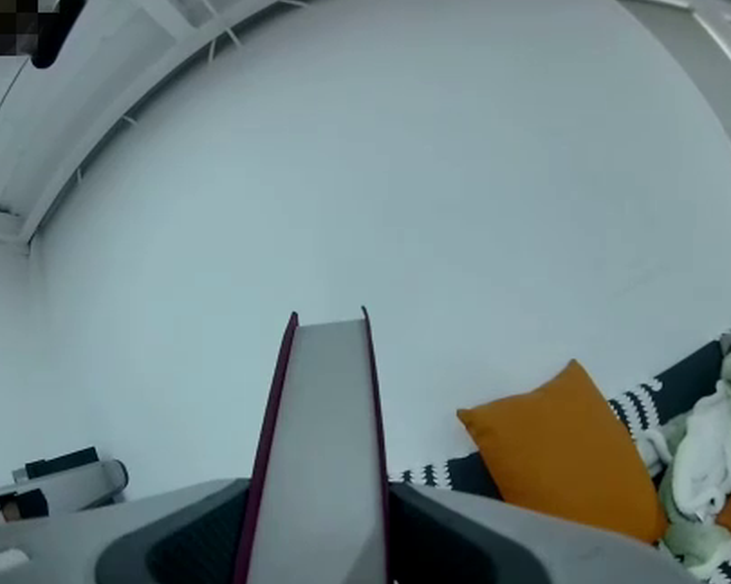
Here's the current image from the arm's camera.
The estimated distance from the surface at (347, 282) to the surface at (251, 193) is 48 cm.
The Euclidean distance from the surface at (477, 433) to the surface at (323, 195) measures 80 cm.
The surface at (323, 195) sits 86 cm from the camera.
The surface at (311, 238) has a depth from the camera of 84 cm.
